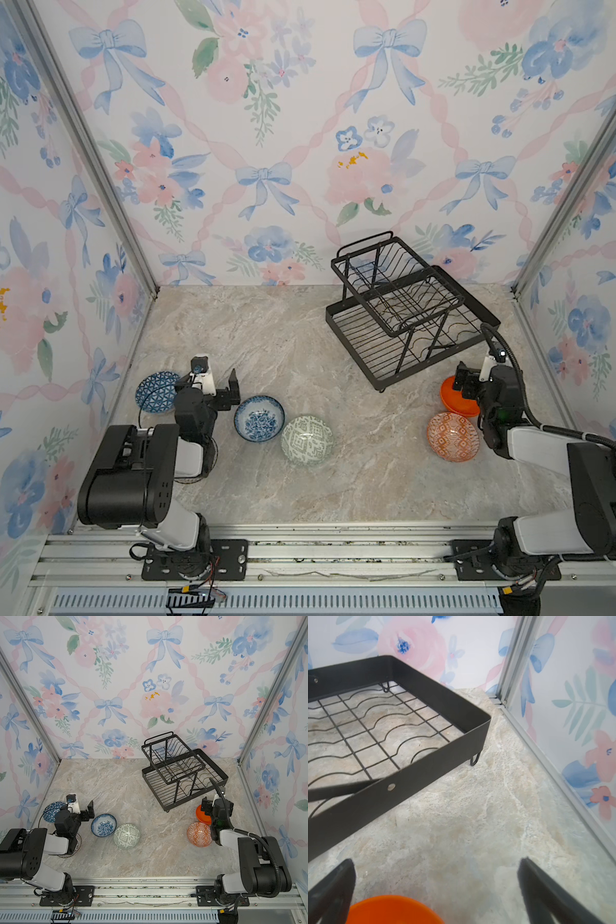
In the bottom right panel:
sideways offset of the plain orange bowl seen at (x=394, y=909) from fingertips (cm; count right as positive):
-2.8
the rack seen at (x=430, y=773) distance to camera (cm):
20.0
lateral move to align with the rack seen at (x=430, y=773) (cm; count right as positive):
-0.6
